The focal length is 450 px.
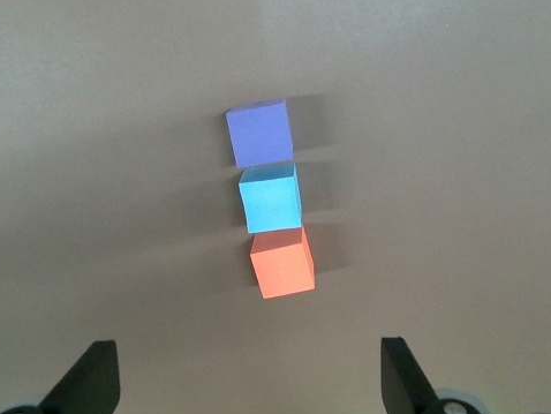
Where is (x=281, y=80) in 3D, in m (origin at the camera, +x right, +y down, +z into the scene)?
(0.007, -0.143, 0.497)

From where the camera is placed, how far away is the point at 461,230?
54.8 centimetres

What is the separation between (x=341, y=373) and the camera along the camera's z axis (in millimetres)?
636

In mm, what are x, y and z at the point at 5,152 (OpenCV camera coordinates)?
(-334, -67, 547)

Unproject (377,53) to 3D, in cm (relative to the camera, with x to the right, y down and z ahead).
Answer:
(11.2, -16.9, 48.0)

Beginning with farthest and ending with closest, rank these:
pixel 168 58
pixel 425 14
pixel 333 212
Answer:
pixel 333 212
pixel 168 58
pixel 425 14

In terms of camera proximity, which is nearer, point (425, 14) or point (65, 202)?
point (425, 14)

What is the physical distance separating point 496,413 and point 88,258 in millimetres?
608

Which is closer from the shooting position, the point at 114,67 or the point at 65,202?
the point at 114,67

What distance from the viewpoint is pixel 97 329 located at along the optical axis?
2.077ft

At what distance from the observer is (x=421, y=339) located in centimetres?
60.8

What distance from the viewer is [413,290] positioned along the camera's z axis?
1.910ft

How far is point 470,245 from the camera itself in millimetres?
554

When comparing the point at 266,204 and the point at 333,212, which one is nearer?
the point at 266,204

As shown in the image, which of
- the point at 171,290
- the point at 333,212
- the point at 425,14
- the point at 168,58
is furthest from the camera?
the point at 171,290

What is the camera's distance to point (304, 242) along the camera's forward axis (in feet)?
1.73

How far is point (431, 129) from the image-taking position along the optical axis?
1.662 ft

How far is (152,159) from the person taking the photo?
540 millimetres

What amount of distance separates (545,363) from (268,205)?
450mm

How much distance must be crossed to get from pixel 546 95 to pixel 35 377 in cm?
78.0

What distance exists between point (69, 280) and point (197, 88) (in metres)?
0.32

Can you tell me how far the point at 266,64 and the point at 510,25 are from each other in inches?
10.41

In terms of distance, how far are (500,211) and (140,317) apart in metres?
0.49
